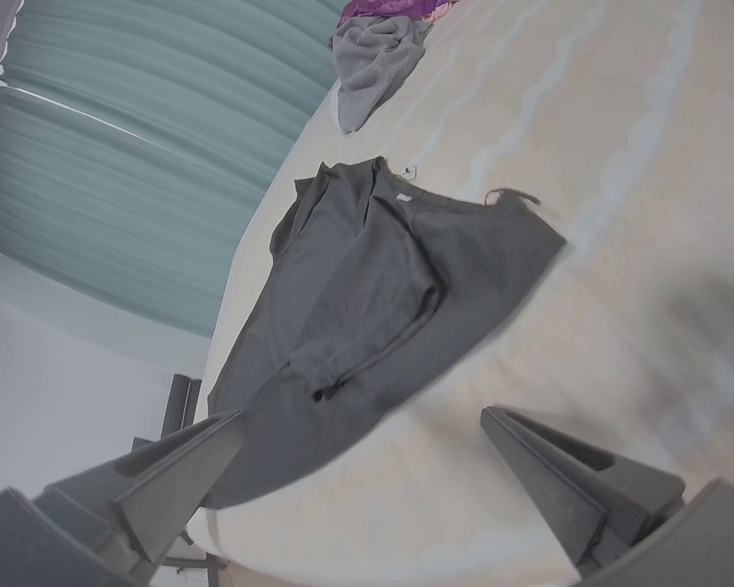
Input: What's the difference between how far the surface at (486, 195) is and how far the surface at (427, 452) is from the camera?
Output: My estimate is 1.2 in.
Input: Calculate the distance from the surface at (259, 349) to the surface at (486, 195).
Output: It comes to 13.3 in.
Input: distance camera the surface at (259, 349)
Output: That's 13.6 in.
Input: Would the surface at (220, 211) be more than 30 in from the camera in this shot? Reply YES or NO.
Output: YES
